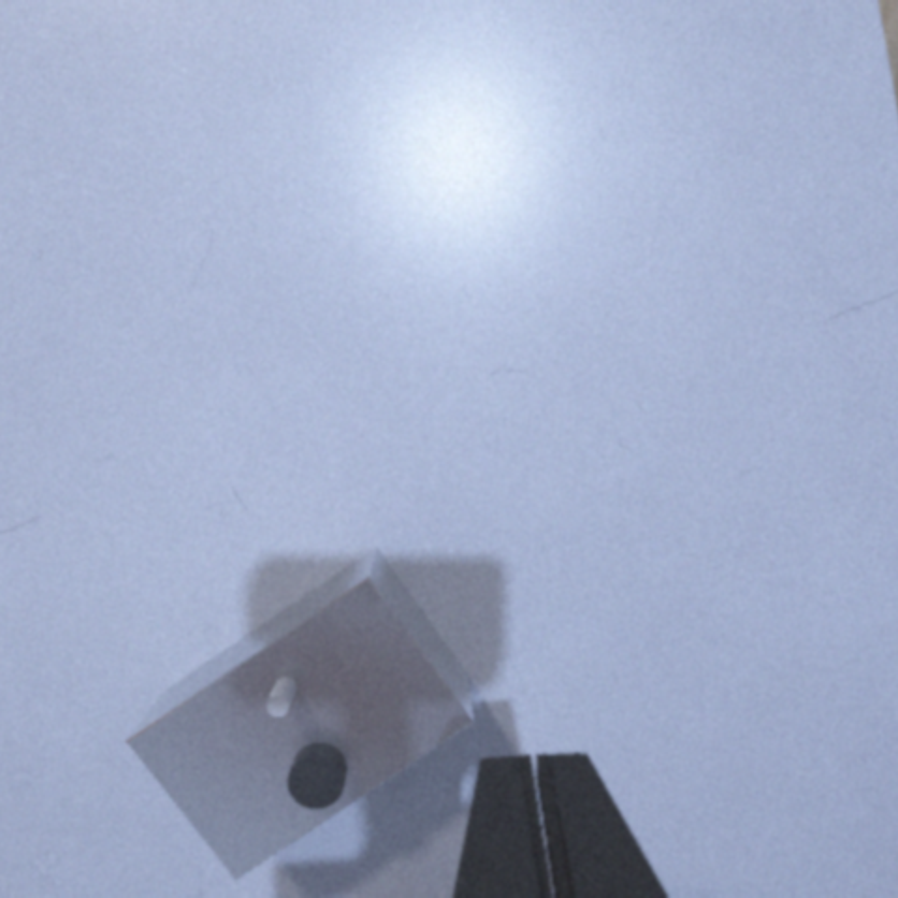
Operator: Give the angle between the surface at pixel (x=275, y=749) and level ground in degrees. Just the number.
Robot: 0
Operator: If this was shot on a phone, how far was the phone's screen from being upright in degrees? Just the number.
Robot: 83
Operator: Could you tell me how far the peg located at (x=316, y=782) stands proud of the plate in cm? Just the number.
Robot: 0.6
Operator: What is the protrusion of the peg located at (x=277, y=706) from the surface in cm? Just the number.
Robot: 1.0
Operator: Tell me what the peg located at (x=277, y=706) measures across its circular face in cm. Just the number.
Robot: 0.5
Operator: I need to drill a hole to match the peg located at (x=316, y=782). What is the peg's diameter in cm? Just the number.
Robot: 1.3
